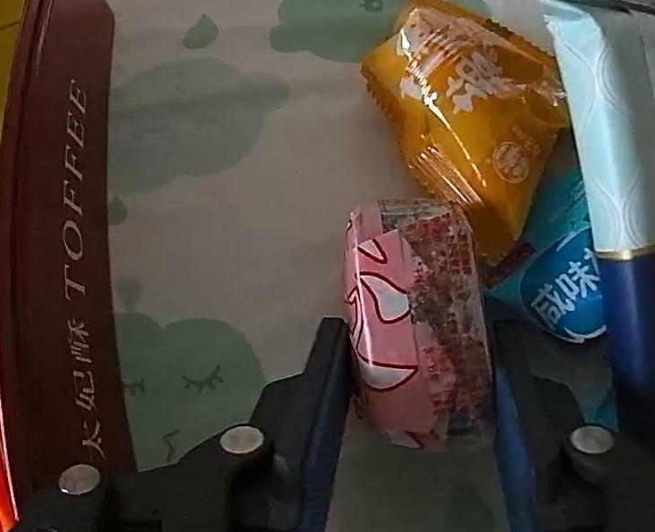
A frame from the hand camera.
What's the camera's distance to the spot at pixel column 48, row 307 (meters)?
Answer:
I'd say 0.109 m.
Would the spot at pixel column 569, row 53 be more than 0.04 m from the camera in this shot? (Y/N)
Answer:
Y.
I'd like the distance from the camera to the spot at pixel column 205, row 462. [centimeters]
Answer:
7.9 cm.
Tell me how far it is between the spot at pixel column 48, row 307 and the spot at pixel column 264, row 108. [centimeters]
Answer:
approx 8.3 cm
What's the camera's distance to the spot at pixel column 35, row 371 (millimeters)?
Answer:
Around 98 mm.
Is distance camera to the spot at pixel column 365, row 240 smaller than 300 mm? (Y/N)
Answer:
Y.
